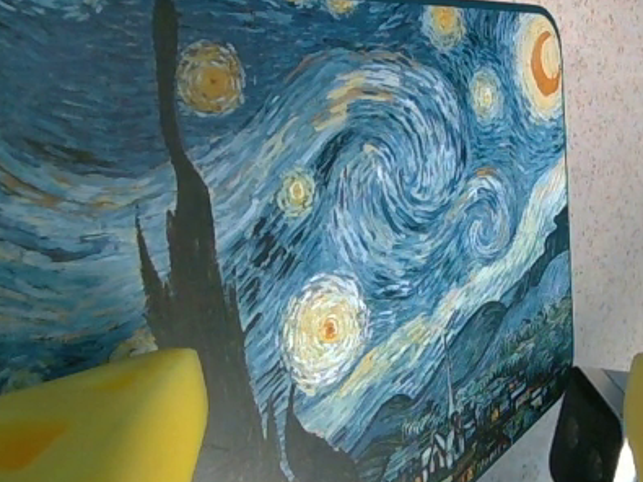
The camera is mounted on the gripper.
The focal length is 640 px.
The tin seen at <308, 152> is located 0.048 metres from the end effector's fingertips.
